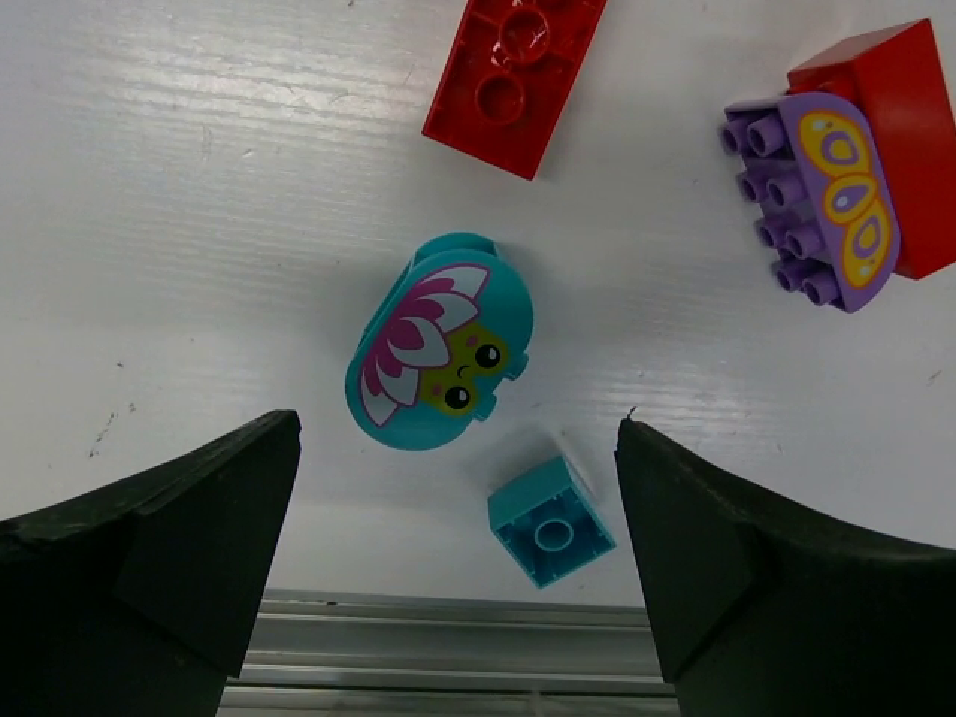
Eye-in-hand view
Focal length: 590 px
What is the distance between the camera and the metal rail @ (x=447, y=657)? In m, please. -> Roughly 0.260 m.
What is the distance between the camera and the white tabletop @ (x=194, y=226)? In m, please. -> Roughly 0.176 m.
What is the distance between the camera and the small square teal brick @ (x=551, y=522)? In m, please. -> Roughly 0.194 m.
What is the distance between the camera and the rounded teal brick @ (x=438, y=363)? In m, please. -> Roughly 0.162 m.
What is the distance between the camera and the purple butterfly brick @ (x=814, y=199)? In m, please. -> Roughly 0.152 m.
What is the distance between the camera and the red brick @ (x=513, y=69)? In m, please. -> Roughly 0.147 m.
